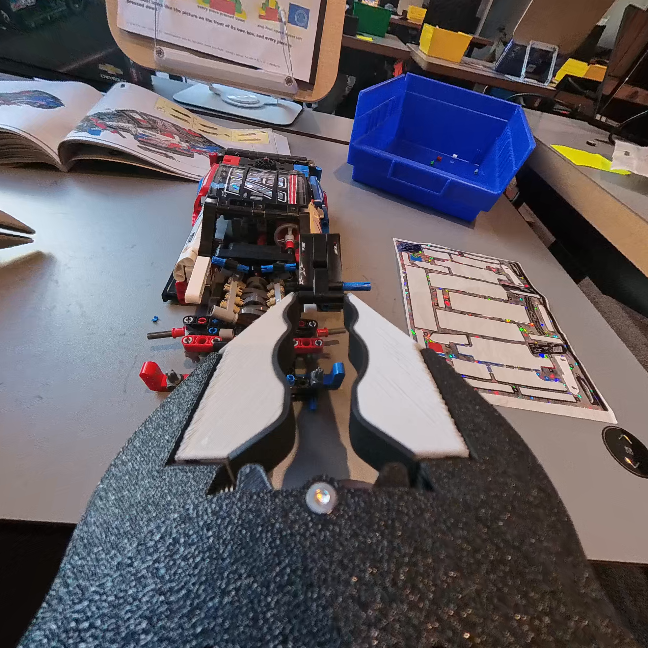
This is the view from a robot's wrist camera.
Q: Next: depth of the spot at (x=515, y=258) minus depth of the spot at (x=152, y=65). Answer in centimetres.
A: -7.5 cm.
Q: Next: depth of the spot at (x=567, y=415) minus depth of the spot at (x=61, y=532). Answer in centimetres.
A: 7.9 cm.
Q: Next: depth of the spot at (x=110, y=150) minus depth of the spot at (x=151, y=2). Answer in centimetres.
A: -7.9 cm.
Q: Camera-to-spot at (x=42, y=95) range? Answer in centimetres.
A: 33.1 cm.
